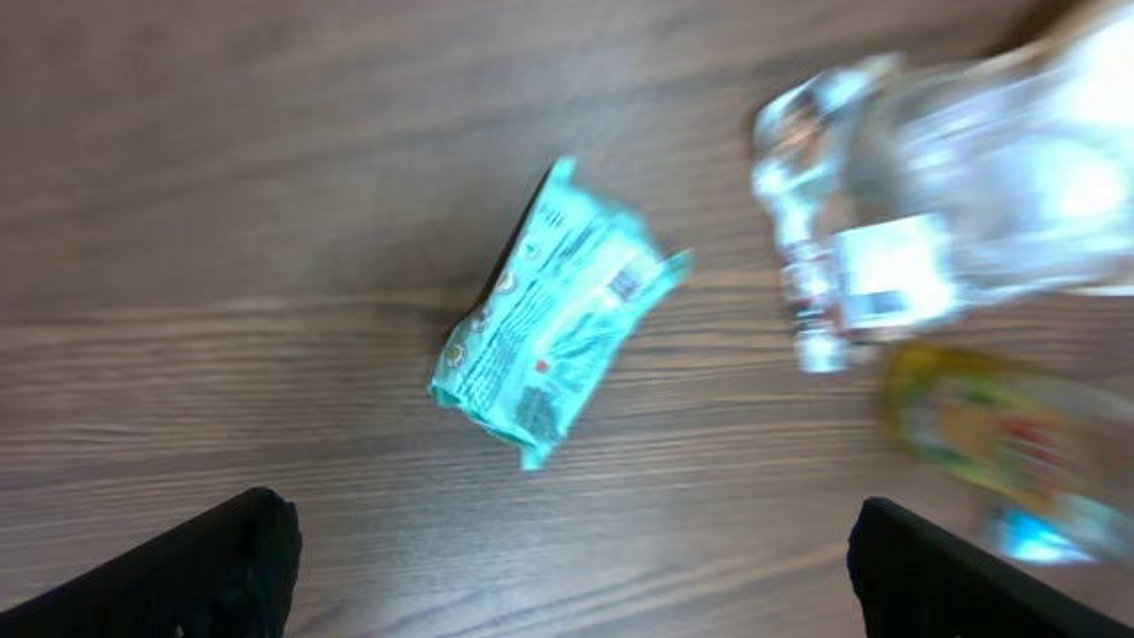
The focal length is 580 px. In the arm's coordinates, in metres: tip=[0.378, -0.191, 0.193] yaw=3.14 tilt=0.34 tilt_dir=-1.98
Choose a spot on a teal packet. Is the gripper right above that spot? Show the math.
Teal packet: pixel (551, 328)
Spot straight below the gripper: (515, 343)
Offset right in the image: about 0.017 m
Offset up in the image: about 0.006 m
Image right, in the arm's axes = (cos(yaw), sin(yaw)) = (cos(3.14), sin(3.14)) = (-1.000, 0.002)
Image up, in the arm's axes = (-sin(yaw), cos(yaw)) = (-0.002, -1.000)
Move = offset right * image right + offset up * image up = 0.017 * (-1.000, 0.002) + 0.006 * (-0.002, -1.000) = (-0.017, -0.006) m
Goal = tip + move = (0.378, -0.191) + (-0.017, -0.006) = (0.361, -0.197) m
Length of the move = sqrt((-0.017)^2 + (-0.006)^2) = 0.018 m
Lined up (within 0.02 m)? 0.018 < 0.02, so yes
